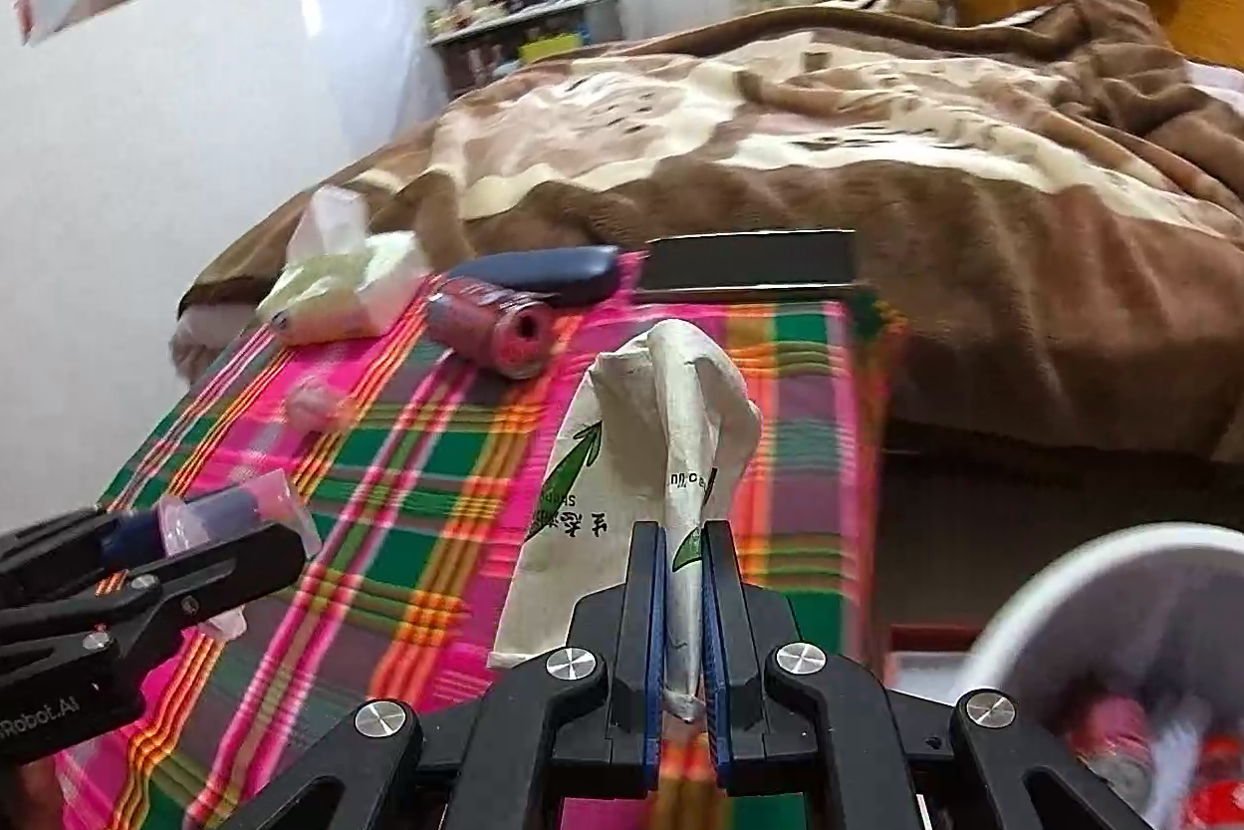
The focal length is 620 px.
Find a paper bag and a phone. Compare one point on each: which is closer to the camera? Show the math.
Paper bag: at (686, 406), depth ~ 13.0 cm
Phone: at (809, 261), depth ~ 40.4 cm
Comparison: 13.0 < 40.4
Answer: paper bag
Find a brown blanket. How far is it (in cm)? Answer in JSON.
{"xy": [1113, 261], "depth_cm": 48.7}
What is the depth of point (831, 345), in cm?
34.5
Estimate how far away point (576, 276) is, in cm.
41.7
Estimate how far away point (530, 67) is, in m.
1.548
